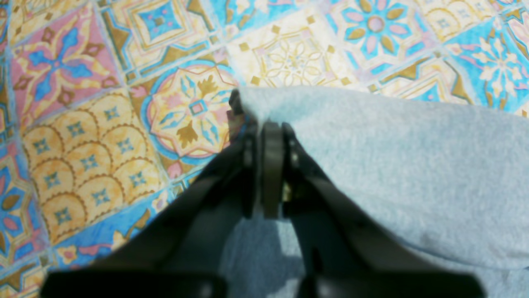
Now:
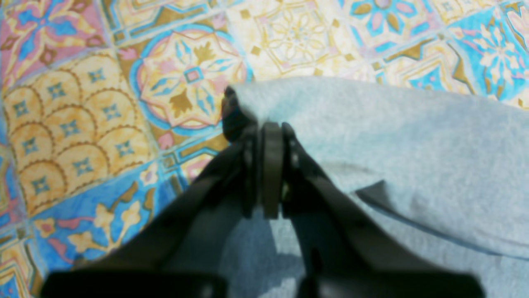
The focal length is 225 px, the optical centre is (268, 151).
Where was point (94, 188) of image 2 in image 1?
[111, 216]
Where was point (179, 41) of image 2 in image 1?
[184, 76]
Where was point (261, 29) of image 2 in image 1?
[260, 60]
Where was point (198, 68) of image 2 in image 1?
[202, 101]
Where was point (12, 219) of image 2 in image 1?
[35, 248]
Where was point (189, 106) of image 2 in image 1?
[195, 137]
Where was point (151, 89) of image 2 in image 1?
[160, 123]
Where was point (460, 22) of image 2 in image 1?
[457, 37]
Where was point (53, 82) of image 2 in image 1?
[72, 122]
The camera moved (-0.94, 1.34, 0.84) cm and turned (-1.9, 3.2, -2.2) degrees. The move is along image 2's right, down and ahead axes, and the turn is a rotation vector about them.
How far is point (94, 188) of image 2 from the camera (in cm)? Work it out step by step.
In image 1: (111, 216)
Lens distortion: small
With the camera's turn undone = (111, 216) rotated by (1.9, -3.2, 2.2) degrees = (91, 204)
Parallax in y = 204 - 188 = 16 px
Pixels from centre = 204 - 151 = 53 px
Depth = (focal length × move down - pixels from centre × move ahead) / parallax = (225 × 1.34 - 53 × 0.84) / 16 = (301.5 - 44.52) / 16 = 256.98 / 16 = 16.1 cm
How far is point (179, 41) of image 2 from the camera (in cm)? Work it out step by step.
In image 1: (184, 76)
Lens distortion: small
With the camera's turn undone = (184, 76) rotated by (1.9, -3.2, 2.2) degrees = (171, 62)
Parallax in y = 62 - 41 = 21 px
Pixels from centre = 62 - 151 = -89 px
Depth = (focal length × move down - pixels from centre × move ahead) / parallax = (225 × 1.34 - (-89) × 0.84) / 21 = (301.5 - (-74.76)) / 21 = 376.26 / 21 = 17.9 cm
